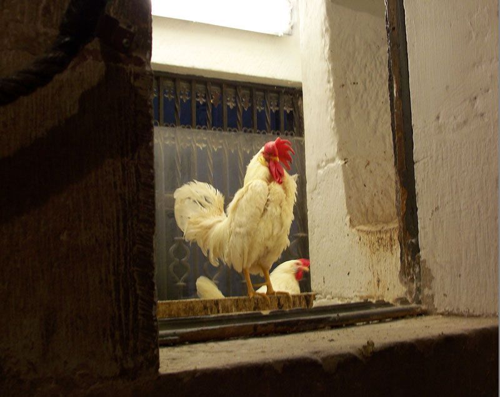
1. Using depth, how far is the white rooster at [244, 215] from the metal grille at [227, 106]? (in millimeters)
about 579 mm
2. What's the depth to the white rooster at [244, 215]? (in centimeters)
about 213.7 cm
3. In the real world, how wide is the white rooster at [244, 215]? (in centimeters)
about 35.4 cm
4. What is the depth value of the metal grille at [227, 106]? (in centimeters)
about 256.3 cm
